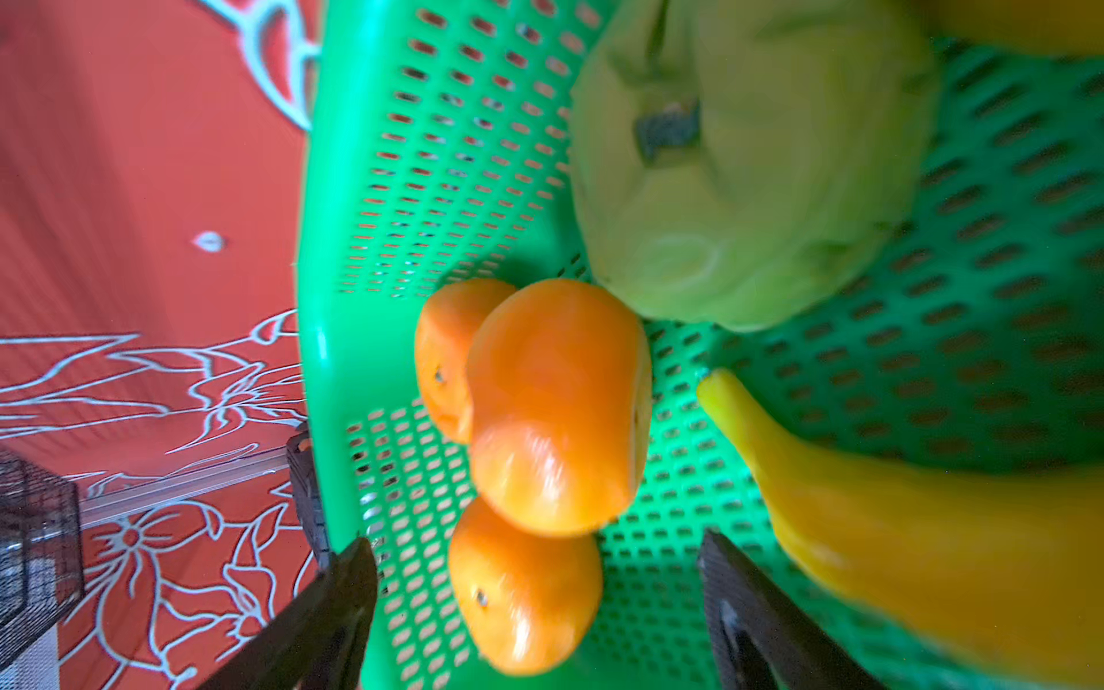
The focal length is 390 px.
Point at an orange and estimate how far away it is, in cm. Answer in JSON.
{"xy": [526, 581], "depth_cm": 15.5}
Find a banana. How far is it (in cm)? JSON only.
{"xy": [972, 554], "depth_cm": 7.1}
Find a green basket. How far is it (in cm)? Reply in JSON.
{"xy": [945, 367], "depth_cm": 8.6}
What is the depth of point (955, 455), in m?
0.088
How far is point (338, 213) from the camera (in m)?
0.148
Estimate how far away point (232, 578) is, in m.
0.649
